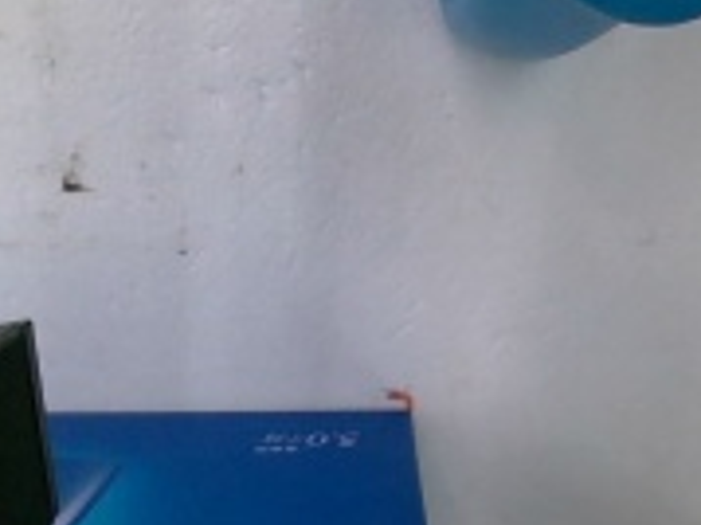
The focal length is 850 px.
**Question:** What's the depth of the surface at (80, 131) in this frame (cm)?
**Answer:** Its depth is about 29 cm.

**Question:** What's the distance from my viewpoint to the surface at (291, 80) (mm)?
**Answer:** About 286 mm from the camera.

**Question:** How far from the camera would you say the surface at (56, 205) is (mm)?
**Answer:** I'd say 294 mm.

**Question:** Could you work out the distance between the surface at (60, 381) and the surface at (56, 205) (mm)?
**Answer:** They're about 63 mm apart.

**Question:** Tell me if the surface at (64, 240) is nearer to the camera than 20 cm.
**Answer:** No.

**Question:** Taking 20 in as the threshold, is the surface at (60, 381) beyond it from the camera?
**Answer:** No.

